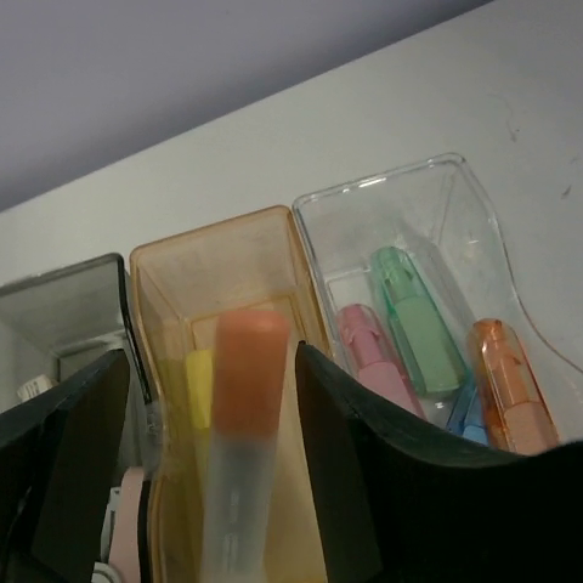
Input: Sideways adjustment for the orange highlighter @ column 519, row 422, in cm? Count left as positive.
Output: -11.9
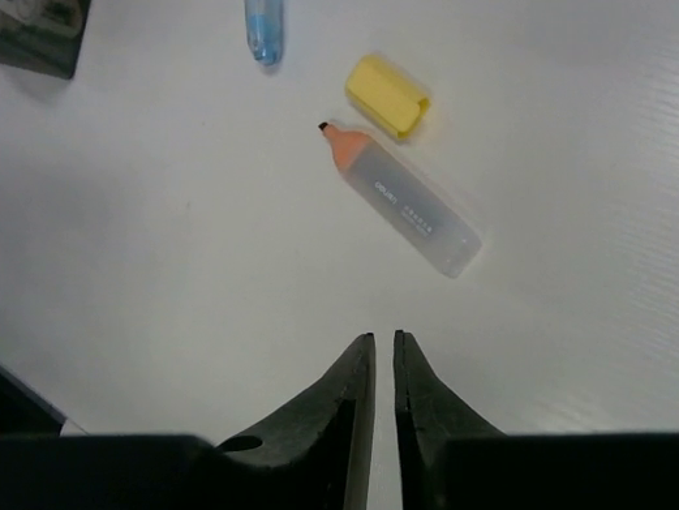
Input: Sideways adjustment for the yellow cap, in cm? Positive means left.
Output: 0.5
